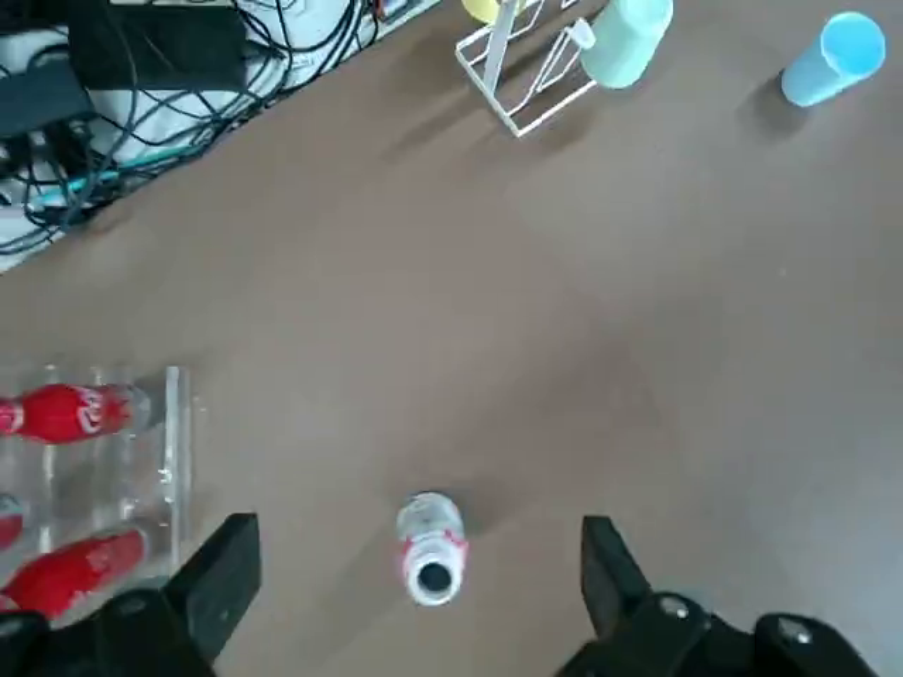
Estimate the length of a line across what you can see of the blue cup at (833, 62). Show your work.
Real size ≈ 6.6 cm
Endpoints: (811, 43), (856, 82)
Apparent size = sqrt((856 - 811)^2 + (82 - 43)^2) = 60 px
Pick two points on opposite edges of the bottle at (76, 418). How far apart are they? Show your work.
Real size ≈ 4.7 cm
Endpoints: (76, 385), (76, 440)
Apparent size = 440 - 385 = 55 px
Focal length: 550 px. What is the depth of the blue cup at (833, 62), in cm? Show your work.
Depth = focal length * real size / apparent size = 550 * 6.6 / 60 = 60.5 cm
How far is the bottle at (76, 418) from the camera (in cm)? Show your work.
Depth = focal length * real size / apparent size = 550 * 4.7 / 55 = 47.0 cm
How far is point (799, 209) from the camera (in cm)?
67.8
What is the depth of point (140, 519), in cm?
58.5
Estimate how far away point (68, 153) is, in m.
0.583
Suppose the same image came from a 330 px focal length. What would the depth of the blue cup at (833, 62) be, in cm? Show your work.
Depth = focal length * real size / apparent size = 330 * 6.6 / 60 = 36.3 cm
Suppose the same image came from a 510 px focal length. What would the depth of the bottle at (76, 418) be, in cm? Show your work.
Depth = focal length * real size / apparent size = 510 * 4.7 / 55 = 43.6 cm
